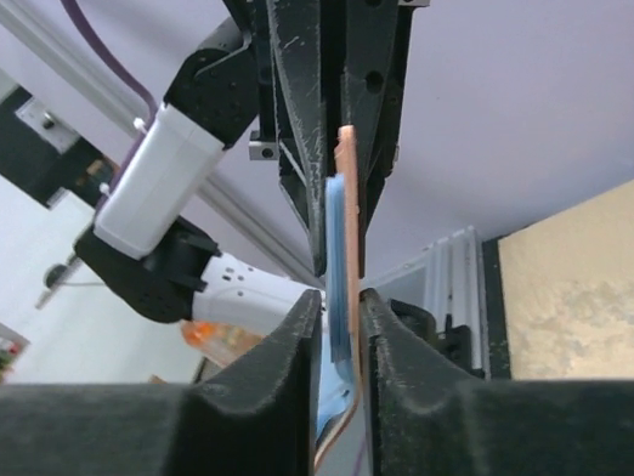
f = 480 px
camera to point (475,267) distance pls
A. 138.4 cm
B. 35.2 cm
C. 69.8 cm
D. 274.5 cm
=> C
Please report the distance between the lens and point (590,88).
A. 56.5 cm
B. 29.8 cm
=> A
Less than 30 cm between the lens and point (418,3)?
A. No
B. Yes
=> B
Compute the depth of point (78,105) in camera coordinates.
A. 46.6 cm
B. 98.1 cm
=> B
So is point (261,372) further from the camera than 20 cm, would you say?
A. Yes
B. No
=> B
